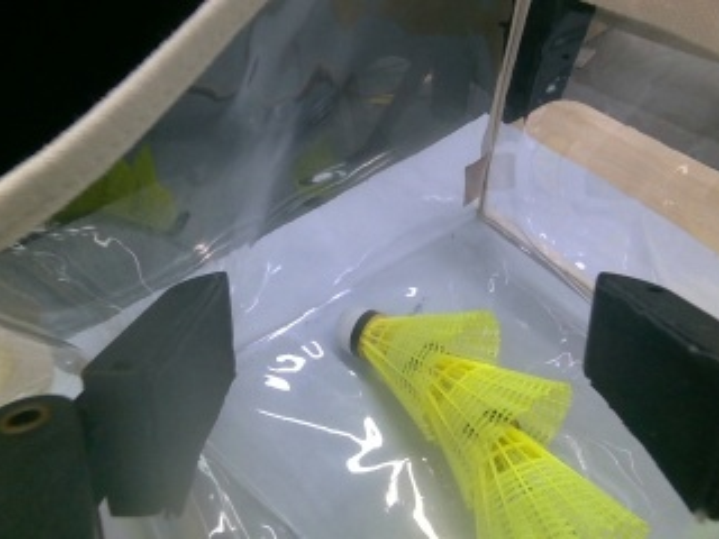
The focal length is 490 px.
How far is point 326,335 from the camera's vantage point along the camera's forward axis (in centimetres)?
27.8

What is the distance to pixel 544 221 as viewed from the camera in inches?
12.54

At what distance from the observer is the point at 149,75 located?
9.3 cm

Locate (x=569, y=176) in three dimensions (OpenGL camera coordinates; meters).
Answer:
(0.150, 0.067, -0.346)

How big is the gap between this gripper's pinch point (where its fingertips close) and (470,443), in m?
0.112

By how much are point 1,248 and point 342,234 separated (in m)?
0.247

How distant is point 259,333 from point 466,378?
127mm

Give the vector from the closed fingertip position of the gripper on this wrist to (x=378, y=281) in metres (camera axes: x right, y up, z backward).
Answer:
(0.001, -0.001, -0.187)

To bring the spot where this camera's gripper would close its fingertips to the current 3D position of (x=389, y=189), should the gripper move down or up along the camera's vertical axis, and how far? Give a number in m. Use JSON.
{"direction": "up", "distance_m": 0.061}

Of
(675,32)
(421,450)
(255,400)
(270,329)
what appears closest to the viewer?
(675,32)

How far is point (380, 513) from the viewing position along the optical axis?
0.709 ft

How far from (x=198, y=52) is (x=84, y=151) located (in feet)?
0.104

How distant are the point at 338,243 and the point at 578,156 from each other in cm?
21.5

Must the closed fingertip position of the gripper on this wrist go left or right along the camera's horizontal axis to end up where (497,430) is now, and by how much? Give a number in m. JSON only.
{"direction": "right", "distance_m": 0.045}

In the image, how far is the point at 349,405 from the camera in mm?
250

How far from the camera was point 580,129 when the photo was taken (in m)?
0.411

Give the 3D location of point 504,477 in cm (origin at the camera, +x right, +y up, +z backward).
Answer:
(5.4, -7.8, -18.1)

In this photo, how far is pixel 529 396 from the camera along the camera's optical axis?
198 mm

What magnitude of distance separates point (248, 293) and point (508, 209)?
17.9cm

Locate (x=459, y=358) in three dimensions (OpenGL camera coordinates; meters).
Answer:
(0.045, -0.040, -0.218)

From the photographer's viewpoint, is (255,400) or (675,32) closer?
(675,32)

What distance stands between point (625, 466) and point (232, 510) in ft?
0.589

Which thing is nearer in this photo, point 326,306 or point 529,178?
point 326,306

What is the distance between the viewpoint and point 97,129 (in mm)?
87

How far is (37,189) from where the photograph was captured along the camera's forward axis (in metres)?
0.081

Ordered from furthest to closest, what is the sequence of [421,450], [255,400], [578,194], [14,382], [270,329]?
[578,194], [270,329], [255,400], [421,450], [14,382]

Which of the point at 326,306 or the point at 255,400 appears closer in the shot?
the point at 255,400
